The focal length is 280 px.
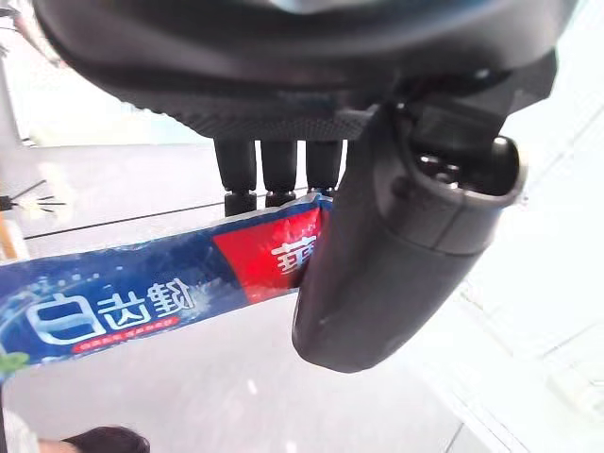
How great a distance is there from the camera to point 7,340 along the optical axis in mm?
84

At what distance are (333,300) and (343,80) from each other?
49 millimetres

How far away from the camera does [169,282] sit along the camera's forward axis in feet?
0.34

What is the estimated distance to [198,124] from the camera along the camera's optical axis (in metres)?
0.07

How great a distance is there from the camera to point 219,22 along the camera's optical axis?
0.125 ft

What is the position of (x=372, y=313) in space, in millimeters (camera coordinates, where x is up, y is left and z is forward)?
(-19, -17, 68)

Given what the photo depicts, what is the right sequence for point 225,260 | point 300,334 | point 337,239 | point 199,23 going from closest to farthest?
point 199,23 < point 337,239 < point 300,334 < point 225,260

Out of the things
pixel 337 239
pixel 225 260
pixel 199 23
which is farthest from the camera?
pixel 225 260

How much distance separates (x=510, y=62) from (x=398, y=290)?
0.141 feet

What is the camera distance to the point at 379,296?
6.4 centimetres

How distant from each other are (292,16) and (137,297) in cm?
9.8

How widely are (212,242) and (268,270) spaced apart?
0.081 ft

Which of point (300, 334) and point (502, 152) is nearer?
point (502, 152)

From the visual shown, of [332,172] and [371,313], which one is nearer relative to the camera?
[371,313]

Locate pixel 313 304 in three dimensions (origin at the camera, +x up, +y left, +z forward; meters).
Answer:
(-0.019, -0.003, 0.079)

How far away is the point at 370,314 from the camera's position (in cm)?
6.8

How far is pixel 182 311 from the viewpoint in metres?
0.11

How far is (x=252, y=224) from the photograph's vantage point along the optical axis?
11.2cm

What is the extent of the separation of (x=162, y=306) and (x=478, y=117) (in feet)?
0.35

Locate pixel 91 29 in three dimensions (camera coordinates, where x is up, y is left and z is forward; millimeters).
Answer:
(30, 31, 41)

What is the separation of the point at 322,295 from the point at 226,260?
0.161ft

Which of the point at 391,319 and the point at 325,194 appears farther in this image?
the point at 325,194

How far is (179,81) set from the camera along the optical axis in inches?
1.84
